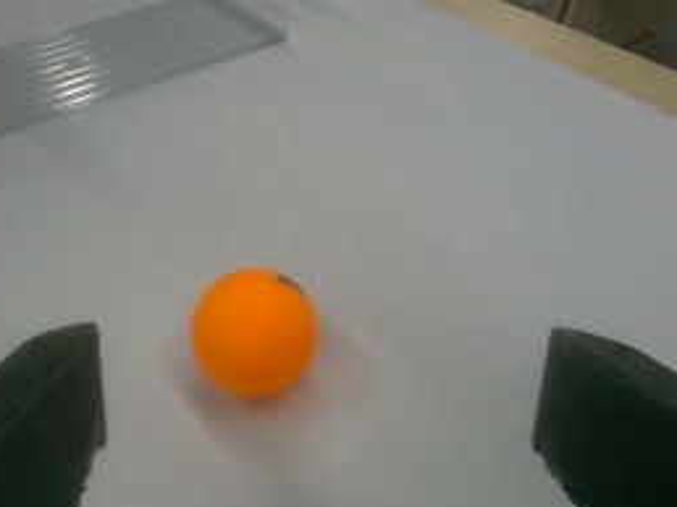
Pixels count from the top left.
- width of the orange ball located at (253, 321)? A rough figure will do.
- Roughly 0.04 metres
